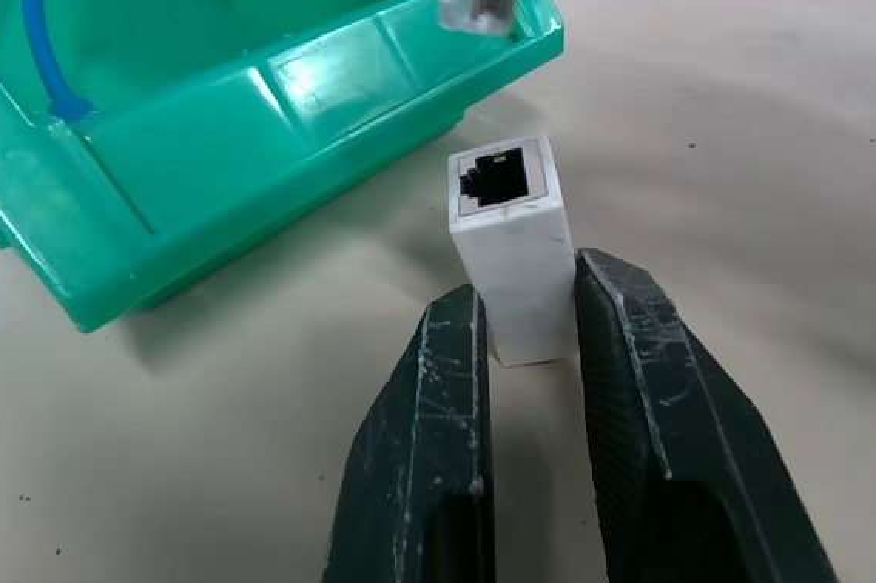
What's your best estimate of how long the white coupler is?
38 millimetres.
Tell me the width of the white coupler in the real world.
16 millimetres.
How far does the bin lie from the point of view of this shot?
116 millimetres.
